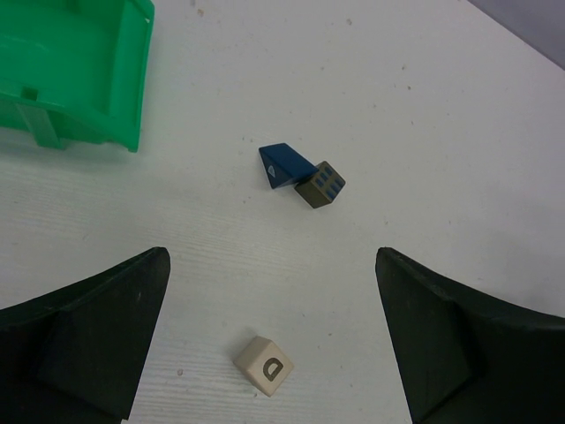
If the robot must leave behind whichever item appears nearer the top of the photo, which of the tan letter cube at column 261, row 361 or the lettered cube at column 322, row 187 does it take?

The tan letter cube.

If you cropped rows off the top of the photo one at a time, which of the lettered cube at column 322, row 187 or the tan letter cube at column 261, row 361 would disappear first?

The lettered cube.

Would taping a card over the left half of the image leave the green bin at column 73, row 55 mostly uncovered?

No.

